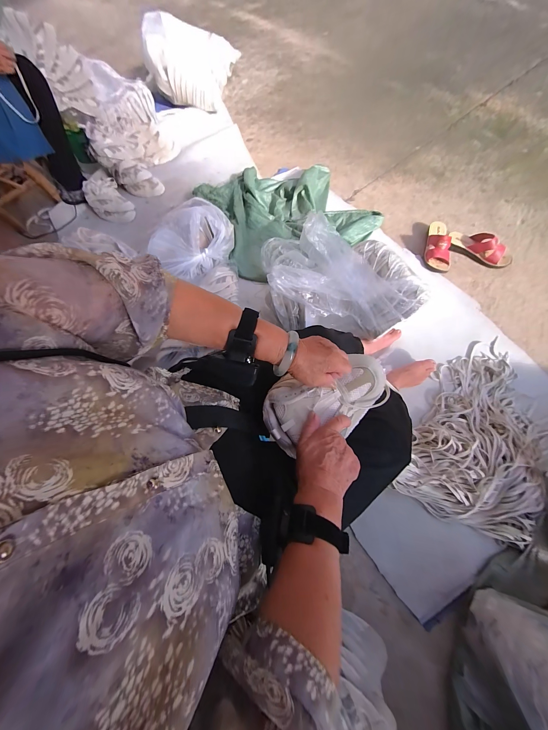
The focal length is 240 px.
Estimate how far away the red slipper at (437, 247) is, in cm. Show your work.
Edge pixels: (438, 221), (436, 271)
Actual size across the view: about 19.7 cm
Size in the image = sqrt((438 - 436)^2 + (271 - 221)^2) = 50 px
Distance from the camera = focal length * actual size / size in the image = 240 * 19.7 / 50 = 94.6 cm
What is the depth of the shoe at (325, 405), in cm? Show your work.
Edge pixels: (264, 425), (386, 378)
Actual size across the view: about 21.6 cm
Size in the image = sqrt((386 - 264)^2 + (425 - 378)^2) = 131 px
Distance from the camera = focal length * actual size / size in the image = 240 * 21.6 / 131 = 39.6 cm
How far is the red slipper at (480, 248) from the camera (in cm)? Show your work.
Edge pixels: (451, 232), (509, 264)
Actual size across the view: about 25.6 cm
Size in the image = sqrt((509 - 451)^2 + (264 - 232)^2) = 66 px
Distance from the camera = focal length * actual size / size in the image = 240 * 25.6 / 66 = 93.1 cm
